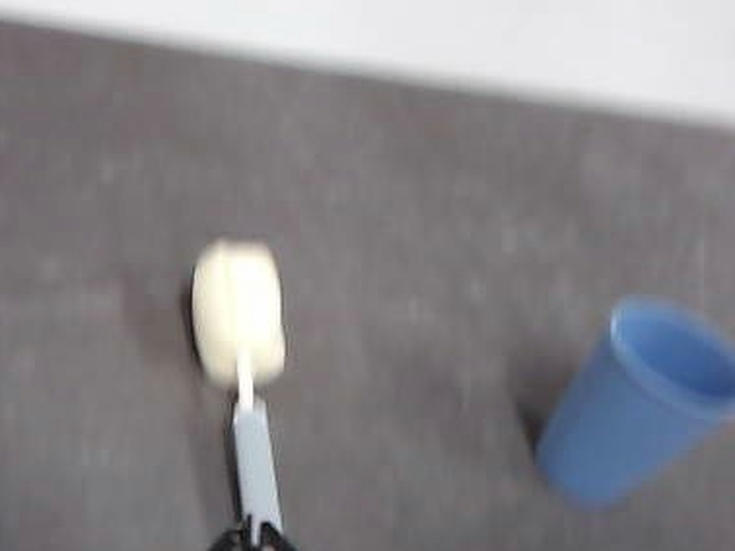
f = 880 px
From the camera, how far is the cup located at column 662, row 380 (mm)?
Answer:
Maybe 488 mm.
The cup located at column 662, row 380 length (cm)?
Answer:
around 13 cm
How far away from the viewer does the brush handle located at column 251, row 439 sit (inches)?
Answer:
That's 18 in.
